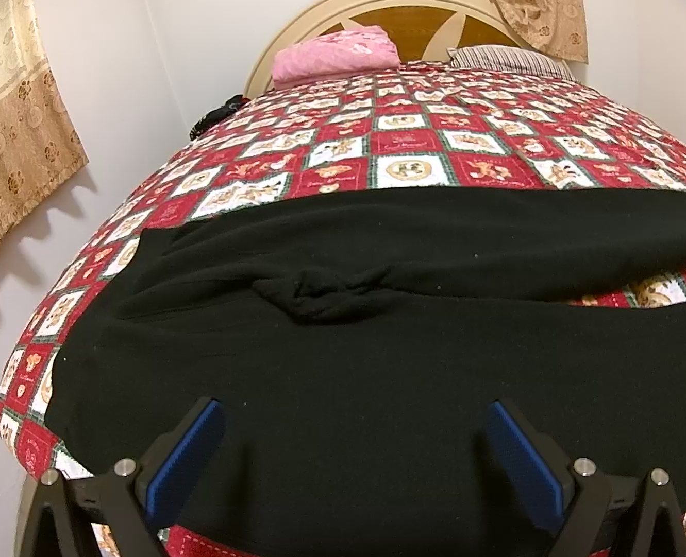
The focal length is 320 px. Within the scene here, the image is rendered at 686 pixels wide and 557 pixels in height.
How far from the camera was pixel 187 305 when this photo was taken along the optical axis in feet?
0.735

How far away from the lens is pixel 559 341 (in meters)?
0.140

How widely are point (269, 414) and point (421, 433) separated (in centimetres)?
7.5

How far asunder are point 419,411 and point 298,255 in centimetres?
14.7

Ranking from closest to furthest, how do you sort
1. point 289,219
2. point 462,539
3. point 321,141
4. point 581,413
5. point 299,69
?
point 462,539, point 581,413, point 289,219, point 321,141, point 299,69

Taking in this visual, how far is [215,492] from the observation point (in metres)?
0.117

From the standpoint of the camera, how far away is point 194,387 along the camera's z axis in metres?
0.164

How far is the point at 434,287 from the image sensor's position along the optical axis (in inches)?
7.11

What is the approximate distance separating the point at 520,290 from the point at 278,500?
0.173 metres

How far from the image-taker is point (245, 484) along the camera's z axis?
0.391 ft

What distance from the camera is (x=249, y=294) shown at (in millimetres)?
216

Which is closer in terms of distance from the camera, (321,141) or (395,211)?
(395,211)

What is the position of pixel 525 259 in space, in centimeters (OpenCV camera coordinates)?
(11.4, -1.4, 17.4)

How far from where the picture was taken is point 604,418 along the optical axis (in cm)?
10.2

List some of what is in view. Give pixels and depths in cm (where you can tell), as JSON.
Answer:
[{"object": "pink folded blanket", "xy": [335, 54], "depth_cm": 113.5}, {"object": "striped pillow", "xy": [506, 56]}]

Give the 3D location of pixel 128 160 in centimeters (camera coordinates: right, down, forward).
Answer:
(-114.1, -65.9, 131.2)
